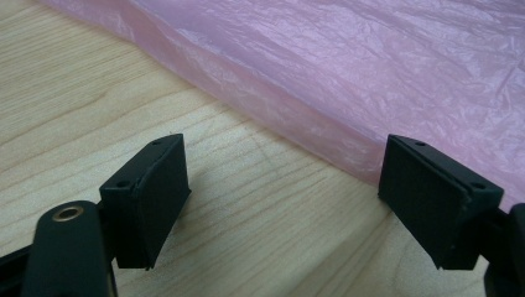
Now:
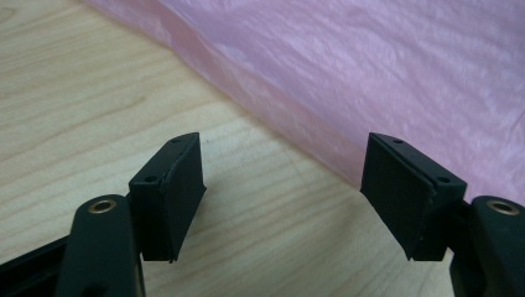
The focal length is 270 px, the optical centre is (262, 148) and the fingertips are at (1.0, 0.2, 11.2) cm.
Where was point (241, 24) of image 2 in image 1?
[205, 13]
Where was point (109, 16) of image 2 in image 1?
[67, 15]
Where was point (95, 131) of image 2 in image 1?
[54, 132]
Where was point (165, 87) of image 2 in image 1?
[126, 81]
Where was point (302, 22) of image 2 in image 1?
[270, 6]
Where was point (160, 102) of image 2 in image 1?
[121, 96]
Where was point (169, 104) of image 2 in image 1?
[130, 98]
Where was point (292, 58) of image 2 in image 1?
[260, 44]
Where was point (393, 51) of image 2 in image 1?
[366, 25]
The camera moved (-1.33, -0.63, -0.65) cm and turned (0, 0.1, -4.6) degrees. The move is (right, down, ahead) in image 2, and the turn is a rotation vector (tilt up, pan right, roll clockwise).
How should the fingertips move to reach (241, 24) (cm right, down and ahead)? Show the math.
In image 1: (205, 13)
Lens distortion: small
With the camera's turn undone = (205, 13) rotated by (0, -0.1, 4.6) degrees = (216, 9)
Parallax in x = 216 − 241 = -25 px
Pixels from centre = 216 − 262 = -46 px
Depth = (focal length × move right − pixels from centre × move ahead) / parallax = (270 × (-1.33) − (-46) × (-0.65)) / (-25) = (-359.1 − 29.9) / (-25) = -389 / (-25) = 15.6 cm
Right of the camera = (x − centre x) × depth / focal length = (241 − 262) × 15.6 / 270 = -1.2 cm
Down from the camera = (y − centre y) × depth / focal length = (24 − 148) × 15.6 / 270 = -7.2 cm
From the fingertips = (right, down, depth) − fingertips = (-1.2, -7.2, 15.6) − (1.0, 0.2, 11.2) = (-2.2, -7.4, 4.4) cm
Would closing now pinch that exact spot? no
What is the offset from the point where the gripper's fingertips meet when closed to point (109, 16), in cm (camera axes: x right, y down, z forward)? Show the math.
In image 1: (67, 15)
Lens distortion: small
With the camera's turn undone = (67, 15) rotated by (0, -0.1, 4.6) degrees = (78, 0)
Parallax in x = 78 − 109 = -31 px
Pixels from centre = 78 − 262 = -184 px
Depth = (focal length × move right − pixels from centre × move ahead) / parallax = (270 × (-1.33) − (-184) × (-0.65)) / (-31) = (-359.1 − 119.6) / (-31) = -478.7 / (-31) = 15.4 cm
Right of the camera ≈ -8.8 cm
Down from the camera ≈ -7.7 cm
From the fingertips = (right, down, depth) − fingertips = (-8.8, -7.7, 15.4) − (1.0, 0.2, 11.2) = (-9.8, -7.9, 4.2) cm
Would closing now pinch that exact spot? no
